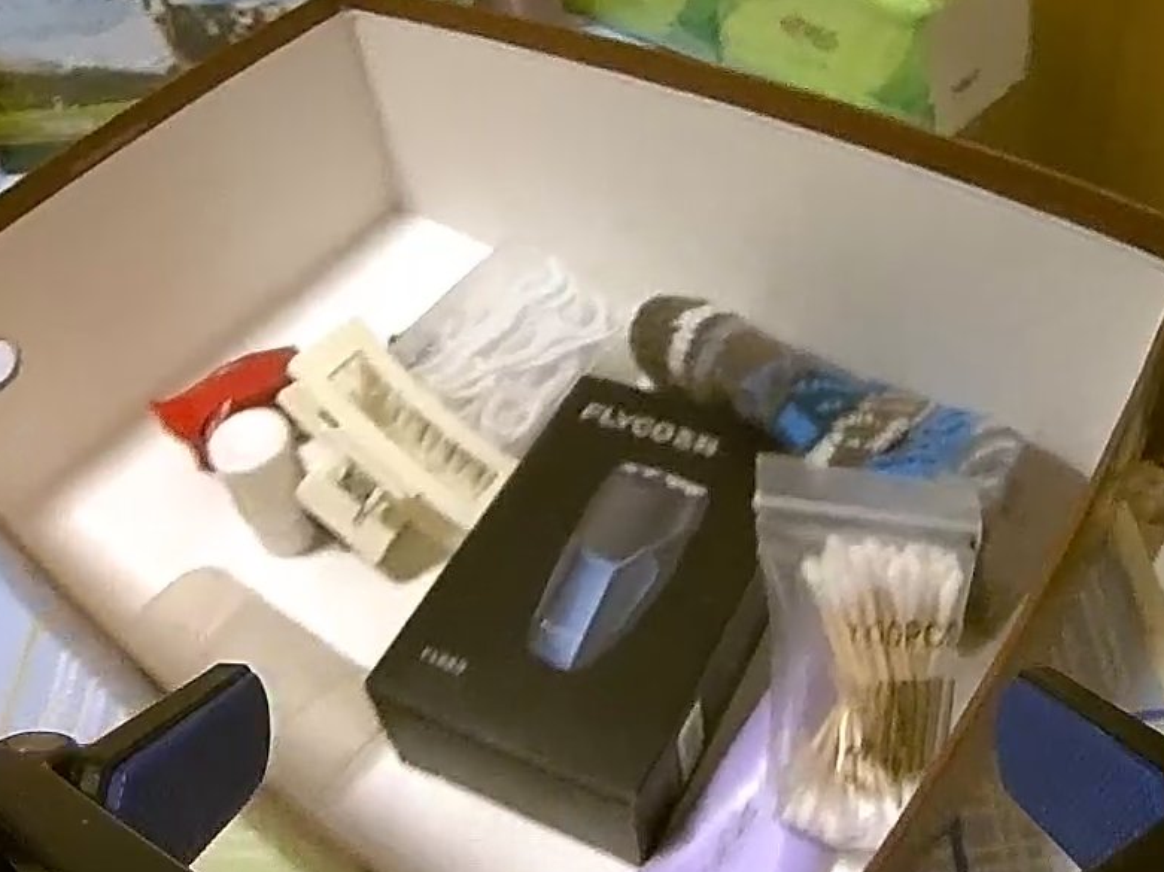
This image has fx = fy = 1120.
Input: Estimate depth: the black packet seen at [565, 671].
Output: 27.9 centimeters
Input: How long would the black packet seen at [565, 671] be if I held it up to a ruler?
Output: 13.1 centimeters
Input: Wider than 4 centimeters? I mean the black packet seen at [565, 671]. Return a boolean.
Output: true
